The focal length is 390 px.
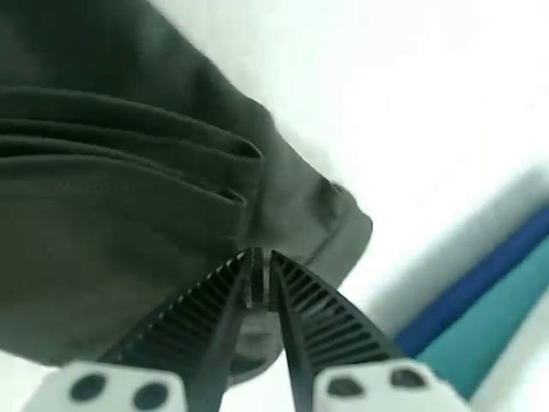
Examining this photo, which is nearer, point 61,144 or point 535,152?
point 61,144

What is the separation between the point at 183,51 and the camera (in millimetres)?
132

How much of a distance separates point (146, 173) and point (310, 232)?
65 mm

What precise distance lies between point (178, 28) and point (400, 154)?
0.10 metres

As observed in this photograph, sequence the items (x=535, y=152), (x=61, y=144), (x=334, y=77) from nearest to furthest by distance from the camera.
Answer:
(x=61, y=144) < (x=334, y=77) < (x=535, y=152)

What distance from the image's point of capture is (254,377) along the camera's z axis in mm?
167

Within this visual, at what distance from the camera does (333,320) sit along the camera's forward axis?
9.5 cm

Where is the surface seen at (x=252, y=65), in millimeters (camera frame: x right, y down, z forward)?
(-11, -51, 141)

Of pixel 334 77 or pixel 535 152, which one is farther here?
pixel 535 152

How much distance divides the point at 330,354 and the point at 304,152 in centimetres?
8.6

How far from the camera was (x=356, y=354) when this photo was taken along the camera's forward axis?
3.30 inches

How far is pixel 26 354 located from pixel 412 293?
16.0cm

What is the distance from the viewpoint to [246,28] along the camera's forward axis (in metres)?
0.14

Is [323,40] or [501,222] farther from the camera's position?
[501,222]

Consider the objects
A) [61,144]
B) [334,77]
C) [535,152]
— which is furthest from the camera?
[535,152]

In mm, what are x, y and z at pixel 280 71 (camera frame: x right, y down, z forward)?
(-1, -50, 144)

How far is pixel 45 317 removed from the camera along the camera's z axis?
14.3cm

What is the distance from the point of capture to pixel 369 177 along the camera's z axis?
16.1 centimetres

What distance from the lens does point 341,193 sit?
0.16 m

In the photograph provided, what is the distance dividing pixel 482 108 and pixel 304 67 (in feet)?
0.26

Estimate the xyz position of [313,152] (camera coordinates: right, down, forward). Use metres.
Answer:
(0.012, -0.021, 0.153)

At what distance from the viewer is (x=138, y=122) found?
13.2cm
